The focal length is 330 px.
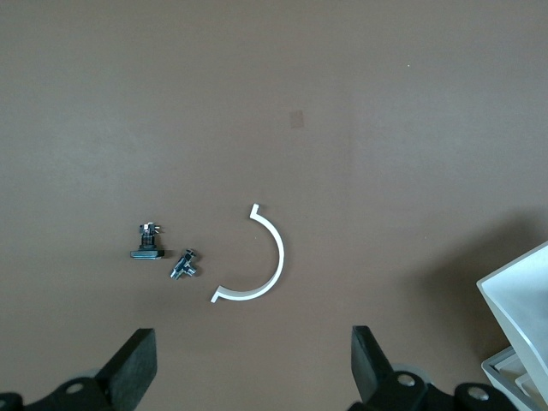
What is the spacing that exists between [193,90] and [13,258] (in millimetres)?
461

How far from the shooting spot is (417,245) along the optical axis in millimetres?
598

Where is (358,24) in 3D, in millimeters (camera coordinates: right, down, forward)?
(140, -318, 567)

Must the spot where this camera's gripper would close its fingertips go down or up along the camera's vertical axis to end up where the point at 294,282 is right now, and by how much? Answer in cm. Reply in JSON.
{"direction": "down", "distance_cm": 7.1}

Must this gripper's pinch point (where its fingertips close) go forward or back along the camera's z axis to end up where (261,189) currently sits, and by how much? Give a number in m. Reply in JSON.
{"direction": "forward", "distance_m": 0.431}

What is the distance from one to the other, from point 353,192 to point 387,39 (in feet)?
0.881

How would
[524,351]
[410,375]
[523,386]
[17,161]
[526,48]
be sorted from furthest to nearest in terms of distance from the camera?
1. [17,161]
2. [526,48]
3. [523,386]
4. [524,351]
5. [410,375]

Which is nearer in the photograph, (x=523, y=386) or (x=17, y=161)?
(x=523, y=386)

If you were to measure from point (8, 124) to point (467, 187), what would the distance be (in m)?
0.831

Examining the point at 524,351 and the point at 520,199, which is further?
the point at 520,199

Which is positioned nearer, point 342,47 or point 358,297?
point 342,47

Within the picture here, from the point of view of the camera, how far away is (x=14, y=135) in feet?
1.959

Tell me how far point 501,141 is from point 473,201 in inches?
4.51

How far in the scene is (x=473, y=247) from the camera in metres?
0.596

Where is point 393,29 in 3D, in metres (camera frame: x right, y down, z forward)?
(0.201, -0.309, 0.566)

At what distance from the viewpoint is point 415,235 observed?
0.597m

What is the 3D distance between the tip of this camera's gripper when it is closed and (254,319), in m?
0.476

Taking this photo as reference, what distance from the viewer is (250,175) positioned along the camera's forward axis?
23.37 inches

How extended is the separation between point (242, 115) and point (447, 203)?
39.7cm

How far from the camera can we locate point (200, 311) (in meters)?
0.618

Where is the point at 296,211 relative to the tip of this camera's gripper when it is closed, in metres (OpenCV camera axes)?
(0.046, -0.059, 0.433)

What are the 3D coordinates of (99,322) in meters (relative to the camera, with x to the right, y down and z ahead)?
(-0.335, 0.215, 0.624)

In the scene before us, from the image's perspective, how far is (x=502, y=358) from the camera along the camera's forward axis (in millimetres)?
595

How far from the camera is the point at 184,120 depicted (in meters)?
0.588

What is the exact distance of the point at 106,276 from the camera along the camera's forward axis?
0.616 meters

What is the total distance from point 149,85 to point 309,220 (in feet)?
1.221

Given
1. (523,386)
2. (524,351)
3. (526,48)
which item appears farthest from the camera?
(526,48)
